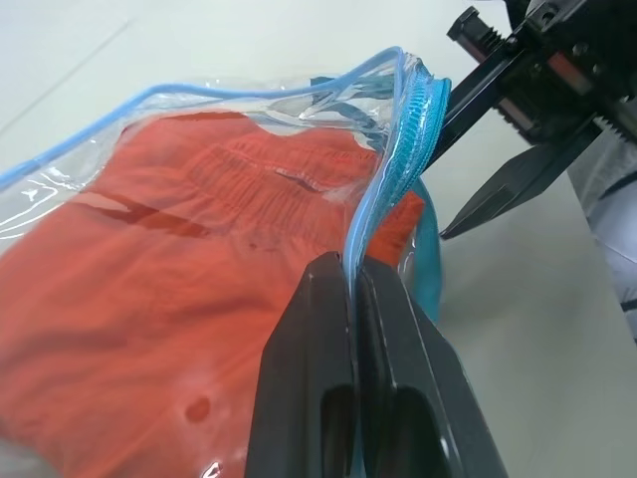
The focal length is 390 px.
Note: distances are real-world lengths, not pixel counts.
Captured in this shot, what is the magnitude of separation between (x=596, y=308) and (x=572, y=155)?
0.11 m

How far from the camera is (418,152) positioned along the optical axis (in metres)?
0.10

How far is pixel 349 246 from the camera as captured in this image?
85 millimetres

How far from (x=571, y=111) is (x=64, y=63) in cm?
42.6

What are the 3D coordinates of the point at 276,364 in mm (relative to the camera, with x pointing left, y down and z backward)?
(7, 20, -62)

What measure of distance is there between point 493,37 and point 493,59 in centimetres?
1.6

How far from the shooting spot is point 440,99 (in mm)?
108

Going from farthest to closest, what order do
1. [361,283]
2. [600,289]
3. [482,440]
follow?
[600,289] → [361,283] → [482,440]

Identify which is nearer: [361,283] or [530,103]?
[361,283]

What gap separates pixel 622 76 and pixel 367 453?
6.35 inches

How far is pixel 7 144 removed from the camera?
0.938ft

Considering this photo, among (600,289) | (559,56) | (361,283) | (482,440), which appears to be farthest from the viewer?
(600,289)

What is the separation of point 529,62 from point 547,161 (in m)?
0.04

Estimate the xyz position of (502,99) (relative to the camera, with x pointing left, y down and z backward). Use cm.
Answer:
(-7.8, -6.1, -16.7)

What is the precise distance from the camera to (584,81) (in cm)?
14.8

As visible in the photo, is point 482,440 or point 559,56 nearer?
point 482,440

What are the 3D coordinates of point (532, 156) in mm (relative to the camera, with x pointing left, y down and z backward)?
(-91, -36, -165)

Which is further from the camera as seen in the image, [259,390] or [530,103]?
[530,103]

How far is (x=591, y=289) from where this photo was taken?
0.758ft

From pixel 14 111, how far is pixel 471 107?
1.169 feet

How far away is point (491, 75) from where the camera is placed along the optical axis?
16.2 cm

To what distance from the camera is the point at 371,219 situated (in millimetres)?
89

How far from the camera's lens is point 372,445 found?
64mm
